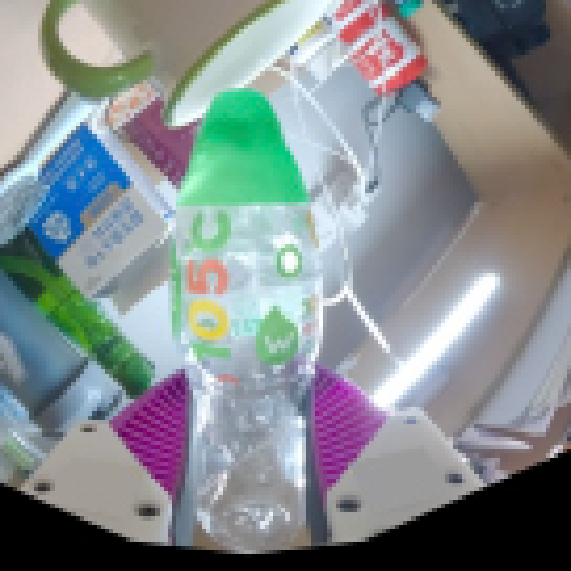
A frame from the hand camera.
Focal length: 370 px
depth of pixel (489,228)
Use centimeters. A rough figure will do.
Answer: It's 52 cm away.
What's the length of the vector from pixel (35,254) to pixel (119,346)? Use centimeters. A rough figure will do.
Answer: About 14 cm apart.
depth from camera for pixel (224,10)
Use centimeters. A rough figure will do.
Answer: 9 cm from the camera.
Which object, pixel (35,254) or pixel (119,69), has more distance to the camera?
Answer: It's pixel (35,254).
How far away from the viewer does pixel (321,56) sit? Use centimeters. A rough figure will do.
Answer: Close to 31 cm.
